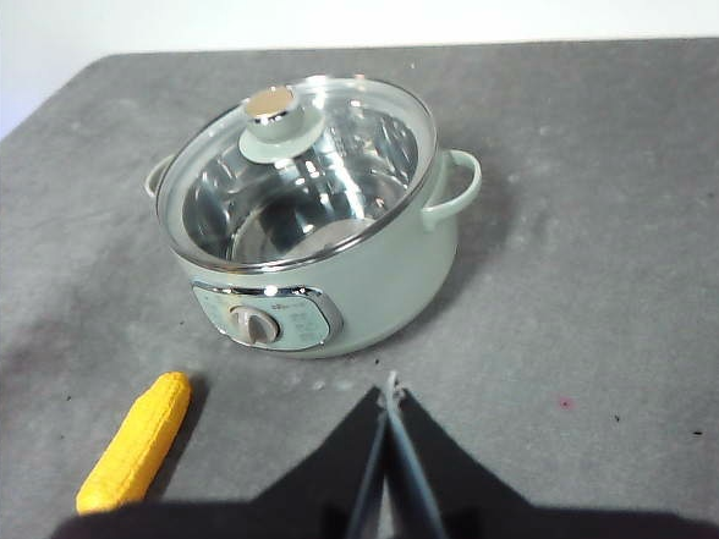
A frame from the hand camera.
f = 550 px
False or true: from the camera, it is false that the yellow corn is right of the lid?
True
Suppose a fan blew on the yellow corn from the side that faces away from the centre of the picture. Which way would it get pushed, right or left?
Right
